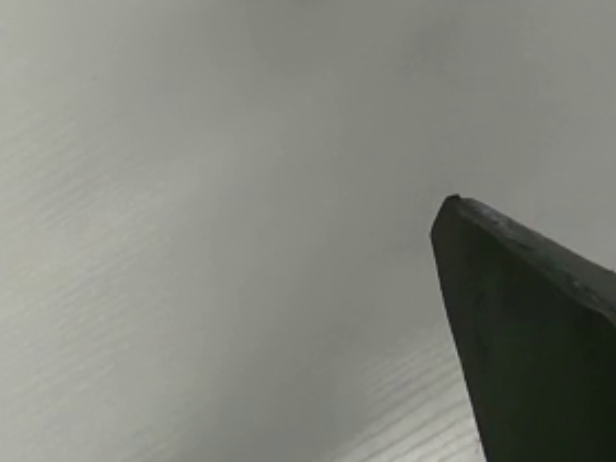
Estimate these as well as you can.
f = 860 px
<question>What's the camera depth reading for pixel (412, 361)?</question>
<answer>32.6 centimetres</answer>
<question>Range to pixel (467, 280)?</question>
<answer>14.3 centimetres</answer>
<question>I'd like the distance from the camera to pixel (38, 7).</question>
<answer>32.9 centimetres</answer>
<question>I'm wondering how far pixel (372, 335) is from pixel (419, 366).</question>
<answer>1.9 centimetres</answer>
